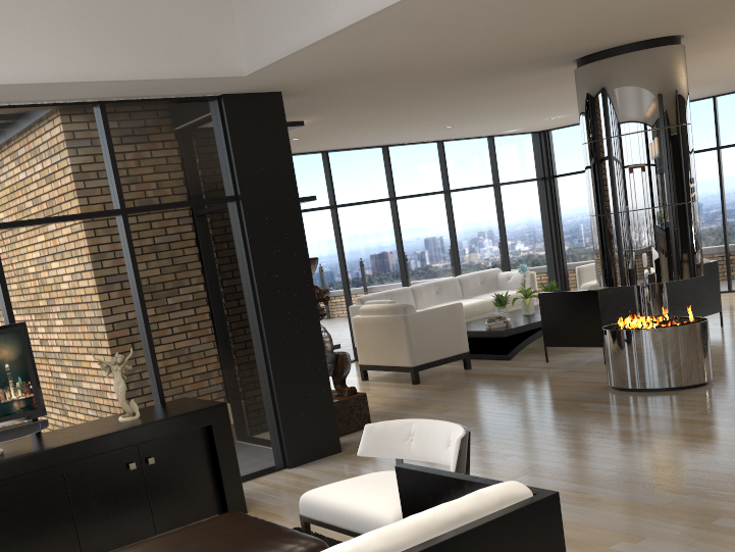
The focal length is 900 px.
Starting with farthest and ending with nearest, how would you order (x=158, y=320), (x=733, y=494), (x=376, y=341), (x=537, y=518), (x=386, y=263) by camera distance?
(x=386, y=263) → (x=376, y=341) → (x=158, y=320) → (x=733, y=494) → (x=537, y=518)

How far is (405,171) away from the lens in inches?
499

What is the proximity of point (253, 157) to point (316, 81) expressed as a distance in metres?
0.70

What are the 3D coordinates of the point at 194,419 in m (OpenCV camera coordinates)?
(-1.07, 0.89, 5.51)

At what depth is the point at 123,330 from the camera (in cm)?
611

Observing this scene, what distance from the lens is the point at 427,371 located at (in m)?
10.2

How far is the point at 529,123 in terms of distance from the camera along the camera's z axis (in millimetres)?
12693

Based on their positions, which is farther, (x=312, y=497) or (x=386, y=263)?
(x=386, y=263)

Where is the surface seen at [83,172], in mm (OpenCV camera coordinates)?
(-1848, -657, 6029)

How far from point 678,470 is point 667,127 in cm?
305

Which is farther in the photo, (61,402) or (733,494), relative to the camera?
(61,402)

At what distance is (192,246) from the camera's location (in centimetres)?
644

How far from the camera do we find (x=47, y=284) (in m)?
5.84

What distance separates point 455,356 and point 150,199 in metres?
4.48

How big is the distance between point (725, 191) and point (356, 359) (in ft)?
18.9

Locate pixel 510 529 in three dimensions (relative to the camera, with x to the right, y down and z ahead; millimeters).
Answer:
(438, 770, 2675)

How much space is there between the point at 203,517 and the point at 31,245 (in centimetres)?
204

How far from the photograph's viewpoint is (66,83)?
17.6ft

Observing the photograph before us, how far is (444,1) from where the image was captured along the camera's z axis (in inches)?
192

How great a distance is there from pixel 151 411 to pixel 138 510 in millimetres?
675

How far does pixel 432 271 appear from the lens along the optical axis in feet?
42.3

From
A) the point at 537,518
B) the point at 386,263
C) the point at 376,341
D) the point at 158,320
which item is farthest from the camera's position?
the point at 386,263

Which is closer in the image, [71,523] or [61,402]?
[71,523]
